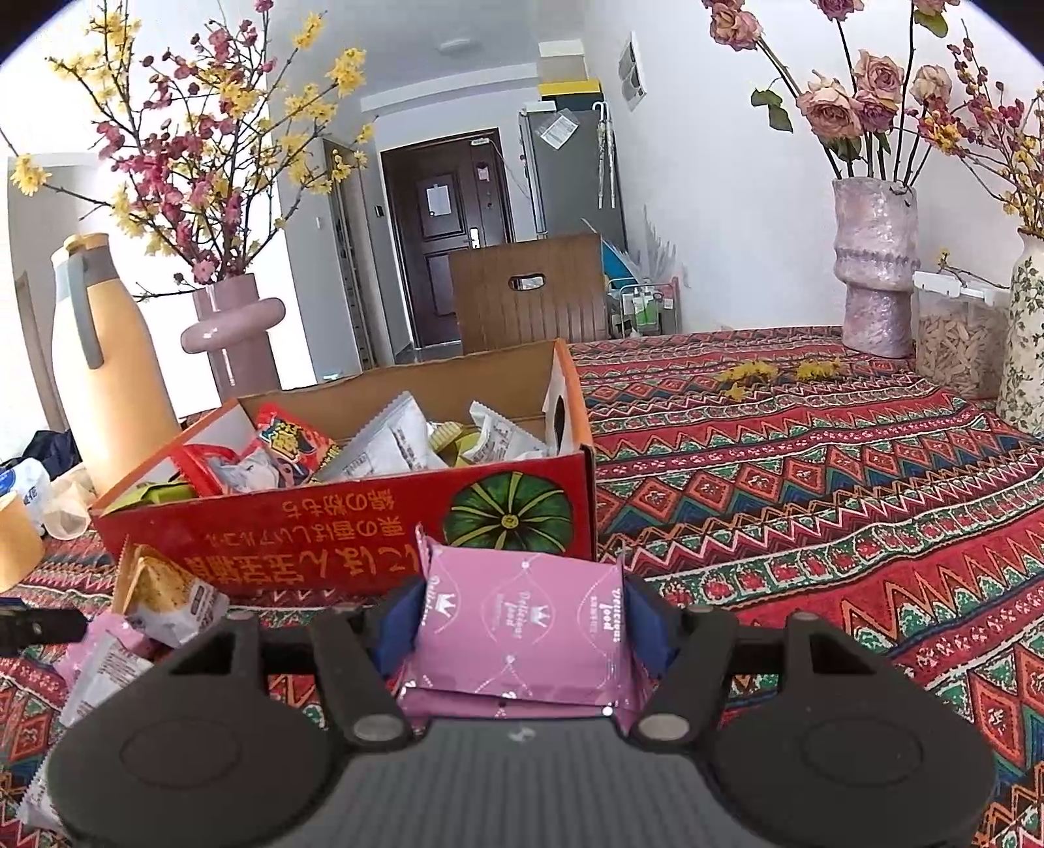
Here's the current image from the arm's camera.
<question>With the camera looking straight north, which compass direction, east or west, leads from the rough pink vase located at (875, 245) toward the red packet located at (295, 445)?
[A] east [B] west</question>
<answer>[B] west</answer>
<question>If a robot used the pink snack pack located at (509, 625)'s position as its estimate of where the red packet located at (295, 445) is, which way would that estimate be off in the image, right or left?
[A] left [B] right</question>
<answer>[B] right</answer>
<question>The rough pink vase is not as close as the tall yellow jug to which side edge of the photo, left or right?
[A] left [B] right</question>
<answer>[A] left</answer>
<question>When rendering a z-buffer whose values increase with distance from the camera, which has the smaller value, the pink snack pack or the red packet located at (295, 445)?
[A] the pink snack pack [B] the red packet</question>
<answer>[A] the pink snack pack</answer>
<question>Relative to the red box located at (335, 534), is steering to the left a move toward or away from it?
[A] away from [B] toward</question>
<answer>[B] toward</answer>
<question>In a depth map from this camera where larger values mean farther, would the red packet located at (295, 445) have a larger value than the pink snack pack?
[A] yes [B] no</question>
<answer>[A] yes</answer>
